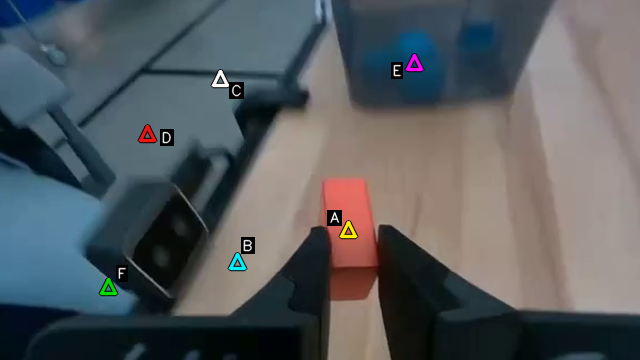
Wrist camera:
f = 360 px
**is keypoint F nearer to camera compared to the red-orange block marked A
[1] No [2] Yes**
[1] No

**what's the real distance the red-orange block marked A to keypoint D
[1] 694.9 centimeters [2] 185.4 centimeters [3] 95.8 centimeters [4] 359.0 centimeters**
[2] 185.4 centimeters

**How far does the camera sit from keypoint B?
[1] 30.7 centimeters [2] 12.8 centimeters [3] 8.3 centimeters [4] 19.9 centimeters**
[4] 19.9 centimeters

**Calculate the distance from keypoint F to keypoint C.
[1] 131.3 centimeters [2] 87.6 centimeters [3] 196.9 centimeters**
[3] 196.9 centimeters

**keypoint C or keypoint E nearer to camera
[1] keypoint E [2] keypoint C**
[1] keypoint E

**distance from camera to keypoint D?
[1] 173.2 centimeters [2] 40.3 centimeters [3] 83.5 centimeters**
[1] 173.2 centimeters

